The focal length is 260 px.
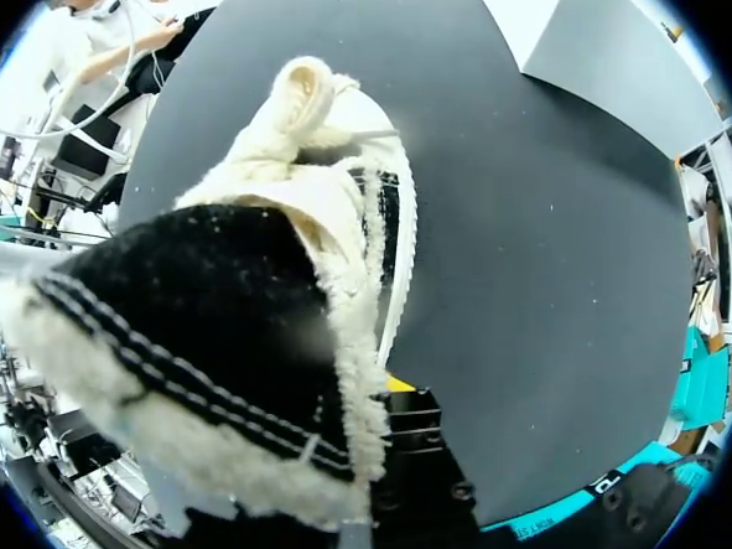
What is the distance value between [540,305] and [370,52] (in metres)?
0.23

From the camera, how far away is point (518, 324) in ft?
0.46

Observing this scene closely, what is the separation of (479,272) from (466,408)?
3.32 inches

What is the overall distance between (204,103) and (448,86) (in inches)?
8.21

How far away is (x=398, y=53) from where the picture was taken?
0.15 meters

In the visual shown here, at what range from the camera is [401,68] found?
0.15 metres

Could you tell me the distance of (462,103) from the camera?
0.485 feet

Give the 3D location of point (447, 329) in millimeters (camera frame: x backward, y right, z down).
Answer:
(-142, 47, 31)

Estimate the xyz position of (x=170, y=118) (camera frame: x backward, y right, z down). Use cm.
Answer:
(-16.7, -19.2, -15.5)

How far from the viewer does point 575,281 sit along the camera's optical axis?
0.14 meters

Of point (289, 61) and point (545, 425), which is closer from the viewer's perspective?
point (545, 425)

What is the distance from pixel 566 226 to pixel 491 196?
0.06 metres

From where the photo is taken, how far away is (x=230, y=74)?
0.16 meters

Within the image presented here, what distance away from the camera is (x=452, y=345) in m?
0.14

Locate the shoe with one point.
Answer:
(245, 337)

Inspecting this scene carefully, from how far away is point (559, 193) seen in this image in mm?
140

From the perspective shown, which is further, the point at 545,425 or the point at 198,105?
the point at 198,105
